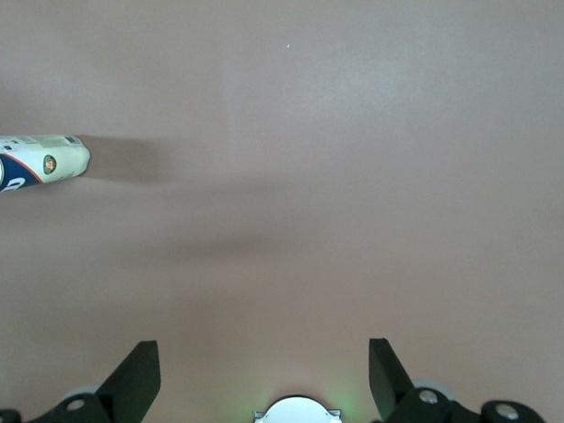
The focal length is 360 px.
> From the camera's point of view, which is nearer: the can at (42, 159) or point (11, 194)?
The can at (42, 159).
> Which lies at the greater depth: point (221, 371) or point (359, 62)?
Point (221, 371).
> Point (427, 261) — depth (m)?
Roughly 0.658 meters.
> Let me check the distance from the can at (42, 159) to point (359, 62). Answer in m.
Roughly 0.505 meters.
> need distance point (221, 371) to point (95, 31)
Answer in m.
Roughly 0.665 meters.
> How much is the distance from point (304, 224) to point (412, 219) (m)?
Roughly 0.195 meters.
